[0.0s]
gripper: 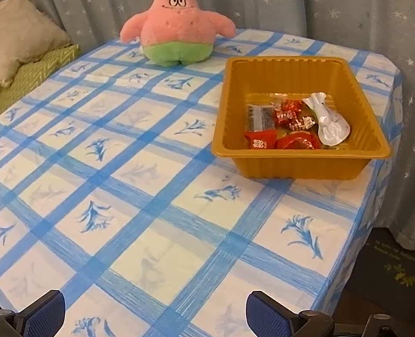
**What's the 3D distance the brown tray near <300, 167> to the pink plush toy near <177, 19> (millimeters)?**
435 millimeters.

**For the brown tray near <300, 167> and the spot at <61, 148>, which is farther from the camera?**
The spot at <61, 148>.

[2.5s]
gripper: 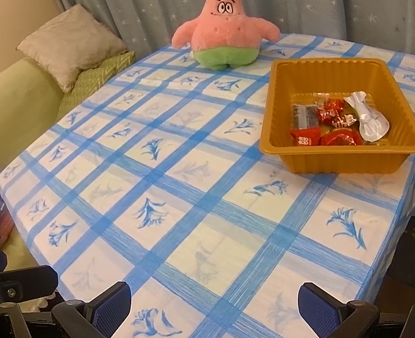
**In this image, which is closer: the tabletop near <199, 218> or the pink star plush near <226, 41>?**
The tabletop.

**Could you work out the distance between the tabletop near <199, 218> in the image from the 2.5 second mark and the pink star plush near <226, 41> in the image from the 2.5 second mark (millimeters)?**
438 millimeters.

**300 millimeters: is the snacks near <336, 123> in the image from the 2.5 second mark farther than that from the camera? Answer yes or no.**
Yes.

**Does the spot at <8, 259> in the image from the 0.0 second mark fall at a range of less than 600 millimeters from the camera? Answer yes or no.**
Yes.

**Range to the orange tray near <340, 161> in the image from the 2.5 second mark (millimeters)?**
362 millimeters.

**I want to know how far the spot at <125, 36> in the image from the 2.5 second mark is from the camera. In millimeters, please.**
1449 millimeters.

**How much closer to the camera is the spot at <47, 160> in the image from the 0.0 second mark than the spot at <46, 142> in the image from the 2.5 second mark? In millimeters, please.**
173 millimeters.

